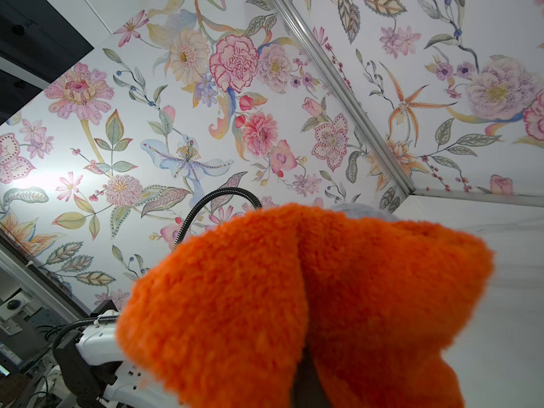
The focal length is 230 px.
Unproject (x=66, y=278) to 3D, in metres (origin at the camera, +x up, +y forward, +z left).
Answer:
(-0.202, 0.663, 0.603)

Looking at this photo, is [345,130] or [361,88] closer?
[361,88]

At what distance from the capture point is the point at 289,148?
0.761 m

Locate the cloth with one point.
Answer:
(302,301)

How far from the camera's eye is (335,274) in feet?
0.241

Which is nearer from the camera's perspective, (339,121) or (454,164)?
(454,164)

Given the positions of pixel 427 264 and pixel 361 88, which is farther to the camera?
pixel 361 88

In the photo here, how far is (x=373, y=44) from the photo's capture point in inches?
22.64

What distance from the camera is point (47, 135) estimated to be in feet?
2.006

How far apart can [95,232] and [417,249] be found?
82.4cm

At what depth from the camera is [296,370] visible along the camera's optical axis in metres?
0.063

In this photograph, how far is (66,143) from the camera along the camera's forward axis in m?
0.624

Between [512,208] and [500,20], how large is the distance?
0.351 meters

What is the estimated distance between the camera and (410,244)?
0.073 metres

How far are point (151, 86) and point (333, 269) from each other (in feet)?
2.532

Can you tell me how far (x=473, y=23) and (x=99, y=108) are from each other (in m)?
0.883

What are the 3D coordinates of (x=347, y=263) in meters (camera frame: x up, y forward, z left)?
(-0.017, 0.073, -0.024)

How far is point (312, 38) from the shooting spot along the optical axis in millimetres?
712
